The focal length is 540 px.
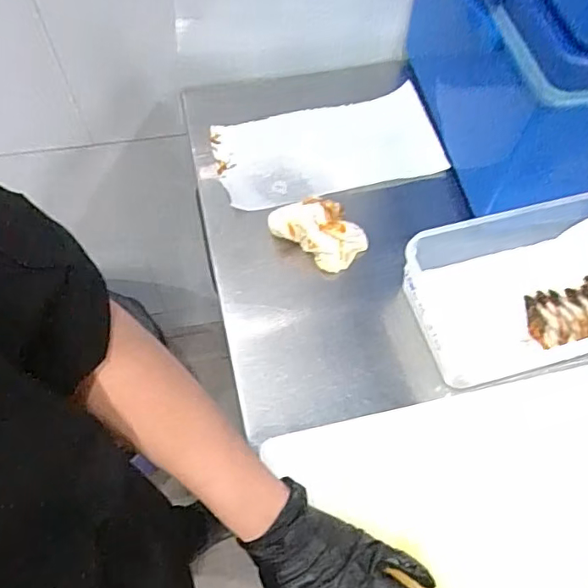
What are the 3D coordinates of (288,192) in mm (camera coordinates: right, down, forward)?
(-7, -134, 711)

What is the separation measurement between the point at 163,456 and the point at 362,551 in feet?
0.615

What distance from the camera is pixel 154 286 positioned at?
4.376 feet

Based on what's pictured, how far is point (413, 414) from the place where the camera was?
54.0cm

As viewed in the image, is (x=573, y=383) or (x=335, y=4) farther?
(x=335, y=4)

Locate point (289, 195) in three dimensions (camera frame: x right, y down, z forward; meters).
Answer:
(-0.006, -0.130, 0.711)

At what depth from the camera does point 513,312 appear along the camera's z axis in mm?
611

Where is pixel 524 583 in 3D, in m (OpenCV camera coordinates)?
(0.202, 0.253, 0.471)

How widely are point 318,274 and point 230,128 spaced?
10.58 inches

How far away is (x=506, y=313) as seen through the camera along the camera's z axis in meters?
0.609

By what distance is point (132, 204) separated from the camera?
111.1 cm

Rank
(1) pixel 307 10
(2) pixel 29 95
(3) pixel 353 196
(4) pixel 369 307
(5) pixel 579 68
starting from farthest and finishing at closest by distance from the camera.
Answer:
(1) pixel 307 10
(2) pixel 29 95
(3) pixel 353 196
(4) pixel 369 307
(5) pixel 579 68

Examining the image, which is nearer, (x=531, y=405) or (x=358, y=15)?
(x=531, y=405)

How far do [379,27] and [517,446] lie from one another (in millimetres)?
706

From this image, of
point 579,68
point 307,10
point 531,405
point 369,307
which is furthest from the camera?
point 307,10

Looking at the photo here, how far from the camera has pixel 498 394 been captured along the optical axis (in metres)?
0.555

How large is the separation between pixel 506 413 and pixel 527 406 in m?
0.026

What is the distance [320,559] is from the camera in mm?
430

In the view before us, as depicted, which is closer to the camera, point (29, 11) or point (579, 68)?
point (579, 68)

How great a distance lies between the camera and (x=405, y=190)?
0.720m

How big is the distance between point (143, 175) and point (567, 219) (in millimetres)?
743

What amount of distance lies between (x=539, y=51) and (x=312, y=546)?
50.5 cm

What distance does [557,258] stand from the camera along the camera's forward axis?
0.647m
